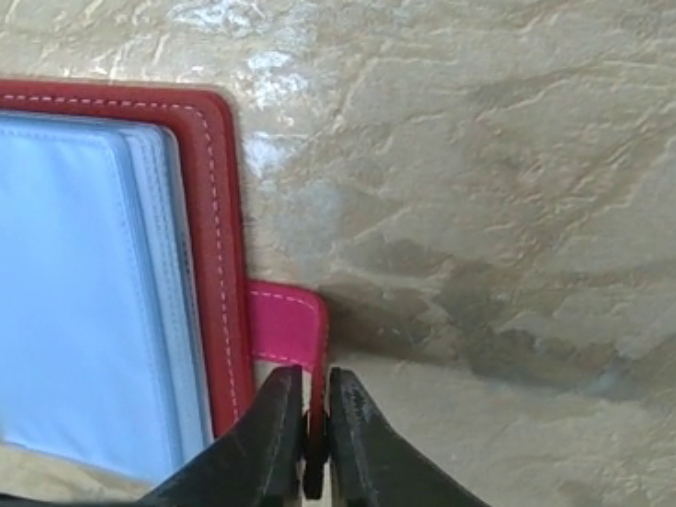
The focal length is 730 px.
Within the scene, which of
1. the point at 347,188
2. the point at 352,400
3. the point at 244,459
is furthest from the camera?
the point at 347,188

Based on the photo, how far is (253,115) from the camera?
0.14 metres

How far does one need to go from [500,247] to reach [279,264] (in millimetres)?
46

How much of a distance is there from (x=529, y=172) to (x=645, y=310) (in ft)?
0.12

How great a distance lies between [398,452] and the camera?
9.6 centimetres

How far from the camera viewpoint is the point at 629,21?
115 millimetres

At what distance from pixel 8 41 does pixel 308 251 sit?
0.07 m

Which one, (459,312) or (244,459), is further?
(459,312)

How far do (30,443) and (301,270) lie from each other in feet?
0.31

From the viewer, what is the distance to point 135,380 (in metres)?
0.17

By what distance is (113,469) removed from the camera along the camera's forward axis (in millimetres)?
184

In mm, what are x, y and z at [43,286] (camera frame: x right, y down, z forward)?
(-65, 7, 159)

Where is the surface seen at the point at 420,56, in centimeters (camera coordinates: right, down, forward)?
(1.4, -3.4, 12.6)

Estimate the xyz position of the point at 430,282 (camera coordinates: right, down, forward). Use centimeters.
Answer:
(1.9, 0.6, 14.7)

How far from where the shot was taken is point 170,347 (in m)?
0.16

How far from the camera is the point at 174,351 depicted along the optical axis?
159 mm

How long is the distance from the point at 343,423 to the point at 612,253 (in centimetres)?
6.1

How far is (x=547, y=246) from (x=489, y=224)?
12 millimetres

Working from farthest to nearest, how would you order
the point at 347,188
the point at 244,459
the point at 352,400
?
1. the point at 347,188
2. the point at 352,400
3. the point at 244,459

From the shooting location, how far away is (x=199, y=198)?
5.77 inches

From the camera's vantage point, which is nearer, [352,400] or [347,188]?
[352,400]

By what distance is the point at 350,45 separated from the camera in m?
0.13

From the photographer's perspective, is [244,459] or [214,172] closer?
[244,459]
